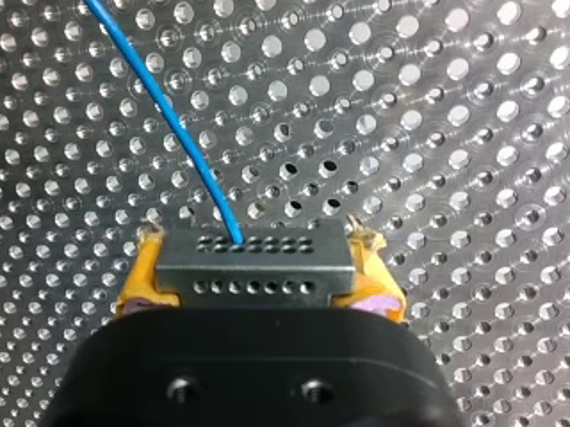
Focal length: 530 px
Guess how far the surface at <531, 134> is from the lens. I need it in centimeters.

24.2

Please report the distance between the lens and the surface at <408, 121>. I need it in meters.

0.250

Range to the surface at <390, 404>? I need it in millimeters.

71

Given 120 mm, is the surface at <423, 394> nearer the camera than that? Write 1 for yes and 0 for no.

1

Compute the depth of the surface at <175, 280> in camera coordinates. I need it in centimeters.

11.3

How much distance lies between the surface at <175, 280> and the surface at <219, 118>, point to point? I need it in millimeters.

168

